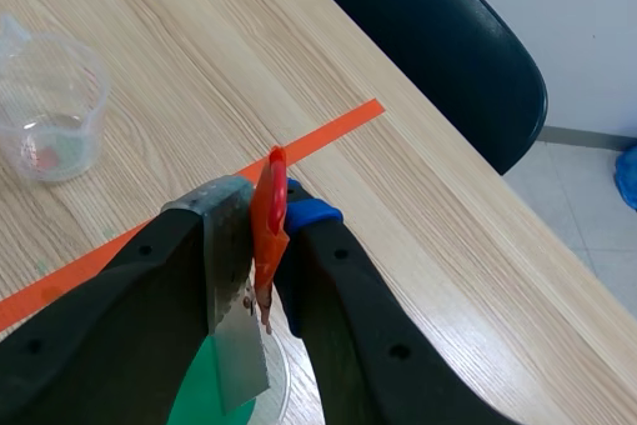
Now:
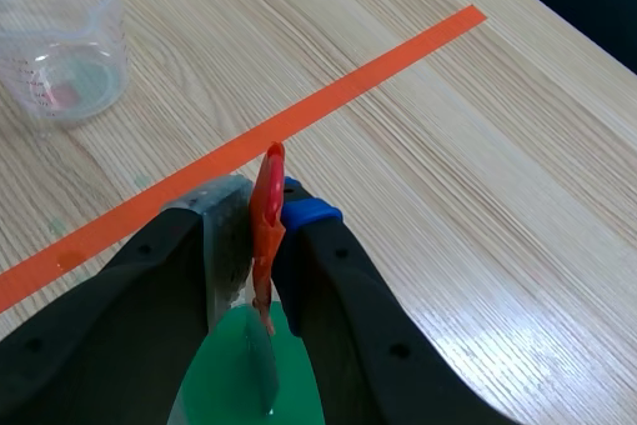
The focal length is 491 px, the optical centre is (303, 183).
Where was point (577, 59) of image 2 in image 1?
[448, 148]
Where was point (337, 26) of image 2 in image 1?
[269, 111]
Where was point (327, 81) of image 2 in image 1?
[257, 157]
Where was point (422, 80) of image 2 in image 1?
[330, 160]
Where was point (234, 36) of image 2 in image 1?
[186, 114]
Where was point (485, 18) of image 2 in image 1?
[383, 110]
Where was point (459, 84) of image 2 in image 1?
[357, 165]
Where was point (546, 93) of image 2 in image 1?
[421, 175]
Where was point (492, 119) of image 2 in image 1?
[379, 194]
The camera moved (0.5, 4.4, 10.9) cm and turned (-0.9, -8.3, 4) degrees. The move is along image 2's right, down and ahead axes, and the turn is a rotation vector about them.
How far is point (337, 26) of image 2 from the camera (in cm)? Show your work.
In image 1: (269, 111)
Lens distortion: small
Corrected for the turn = (269, 111) rotated by (0.9, 8.3, -4) degrees = (335, 103)
Shift in y = 103 - 26 = 77 px
Pixels from centre = 103 - 183 = -80 px
Depth = (focal length × move down - pixels from centre × move ahead) / shift = (491 × 4.4 - (-80) × 10.9) / 77 = (2160.4 - (-872)) / 77 = 3032.4 / 77 = 39.4 cm
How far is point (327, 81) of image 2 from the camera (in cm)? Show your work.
In image 1: (257, 157)
Lens distortion: small
Corrected for the turn = (257, 157) rotated by (0.9, 8.3, -4) degrees = (326, 150)
Shift in y = 150 - 81 = 69 px
Pixels from centre = 150 - 183 = -33 px
Depth = (focal length × move down - pixels from centre × move ahead) / shift = (491 × 4.4 - (-33) × 10.9) / 69 = (2160.4 - (-359.7)) / 69 = 2520.1 / 69 = 36.5 cm
